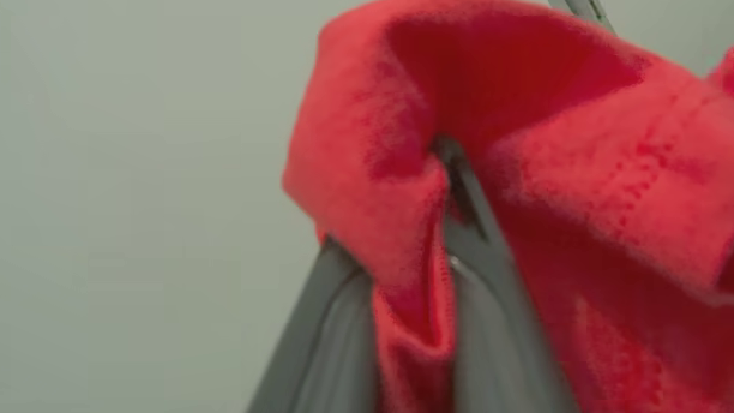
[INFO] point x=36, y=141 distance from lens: 43 cm
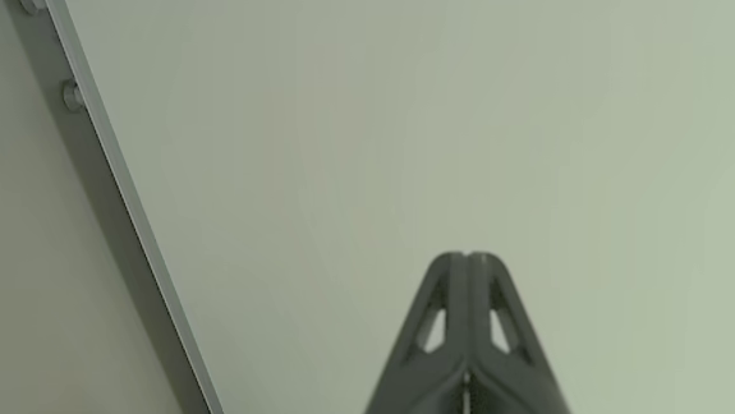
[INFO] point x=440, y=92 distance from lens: 60 cm
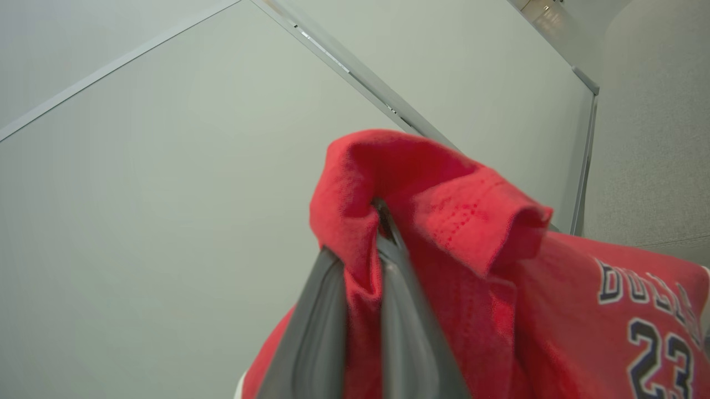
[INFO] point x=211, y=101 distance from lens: 47 cm
